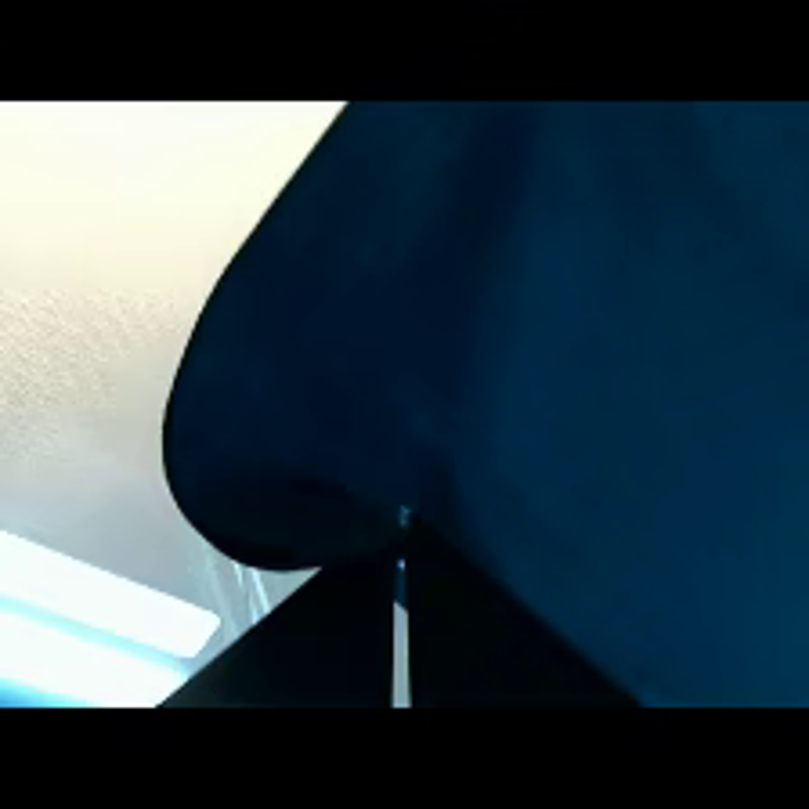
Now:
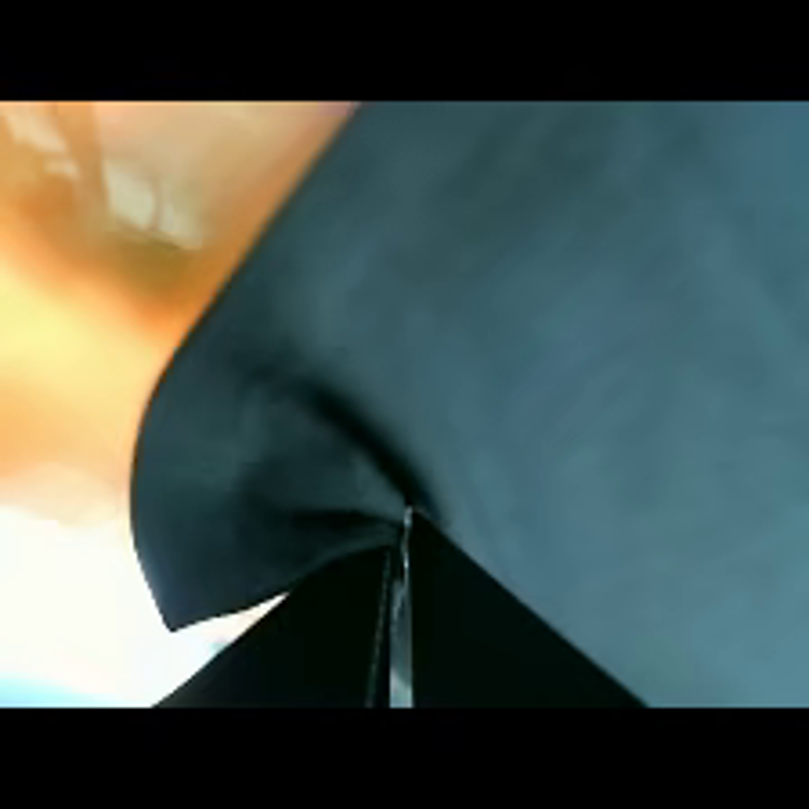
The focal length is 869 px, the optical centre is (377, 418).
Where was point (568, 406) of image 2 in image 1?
[577, 559]
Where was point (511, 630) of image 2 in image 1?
on the gripper
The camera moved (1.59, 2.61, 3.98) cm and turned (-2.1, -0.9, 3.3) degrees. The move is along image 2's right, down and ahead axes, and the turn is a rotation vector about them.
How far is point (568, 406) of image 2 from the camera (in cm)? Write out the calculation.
Match in image 1: (577, 559)
Lens distortion: small
Without the rotation = (577, 559) rotated by (2.1, 0.9, -3.3) degrees = (597, 515)
Shift in y = 515 − 406 = 109 px
Pixels from centre = 515 − 418 = 97 px
Depth = (focal length × move down − pixels from centre × move ahead) ÷ shift = (869 × 2.61 − 97 × 3.98) ÷ 109 = (2268.09 − 386.06) ÷ 109 = 1882.03 ÷ 109 = 17.3 cm
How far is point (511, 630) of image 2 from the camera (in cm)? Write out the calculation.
Match in image 1: it moves with the camera, so can't triangulate
Depth ≈ 11.5 cm
